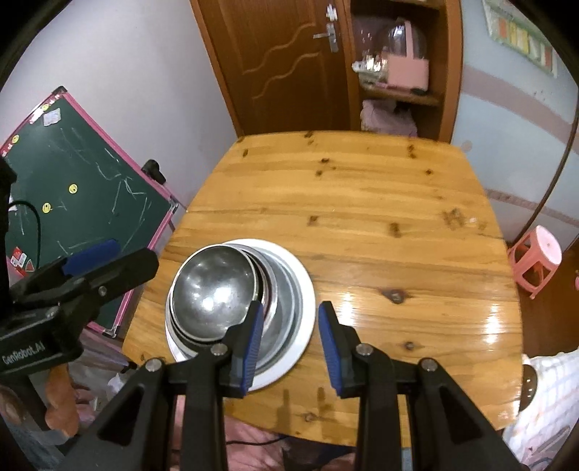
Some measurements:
depth check: the surface at x=233, y=125 vs the surface at x=157, y=237, which is farther
=> The surface at x=233, y=125
What's the camera depth reading for the surface at x=347, y=90? Roughly is fine. Spell it out.
=> Forty-three inches
Could you work out the distance between the surface at x=399, y=193 and the surface at x=233, y=125? Roughly is fine. Spell it out.
=> Fifty-nine inches
Quick one: depth of the surface at x=401, y=193? Roughly is fine. Spell it out.
=> Fifteen inches
How far back from the lens is the surface at x=142, y=199? Roughly is fine. Spell it out.
=> Twenty-three inches
